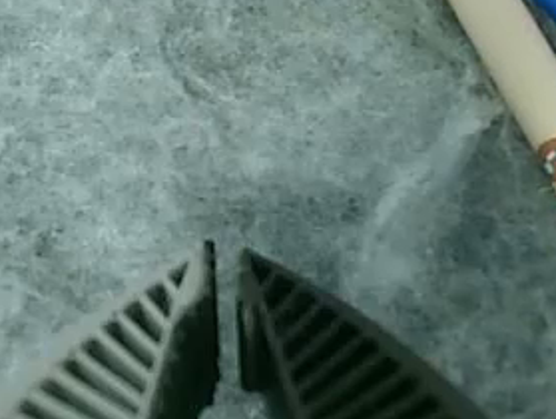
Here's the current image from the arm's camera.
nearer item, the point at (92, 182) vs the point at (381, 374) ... The point at (381, 374).
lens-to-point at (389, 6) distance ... 17.9cm.
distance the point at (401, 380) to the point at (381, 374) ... 0.4cm.
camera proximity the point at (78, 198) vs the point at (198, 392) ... The point at (198, 392).
